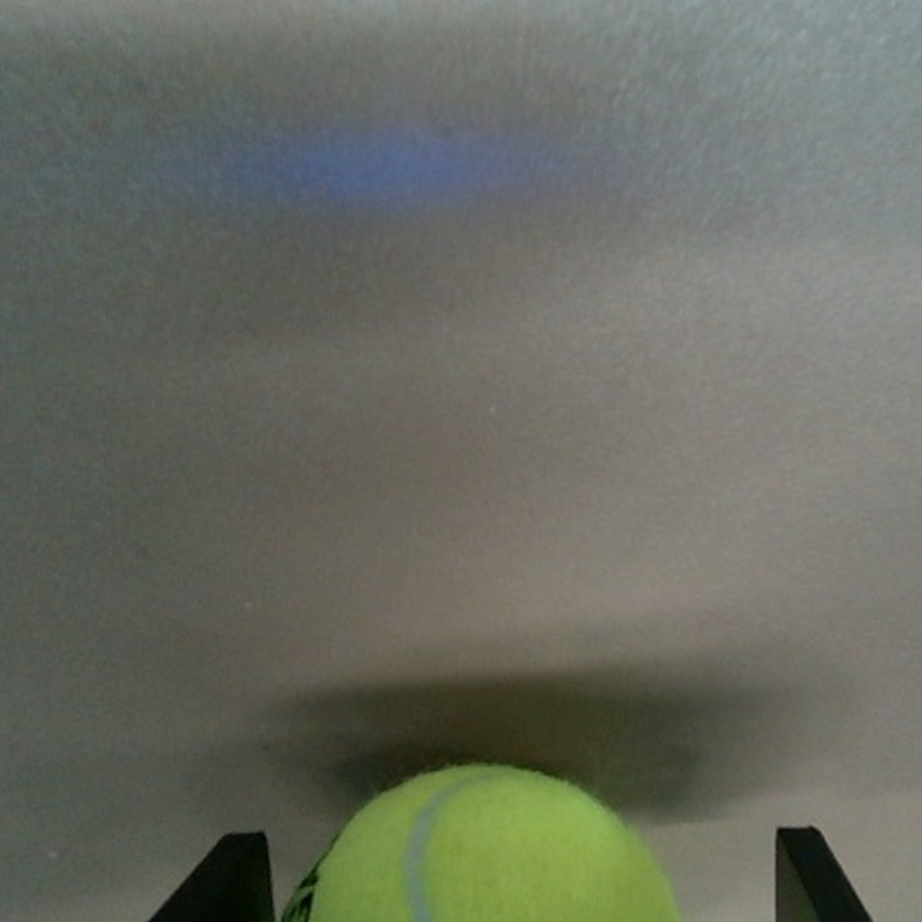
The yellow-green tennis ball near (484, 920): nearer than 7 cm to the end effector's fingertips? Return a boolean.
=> True
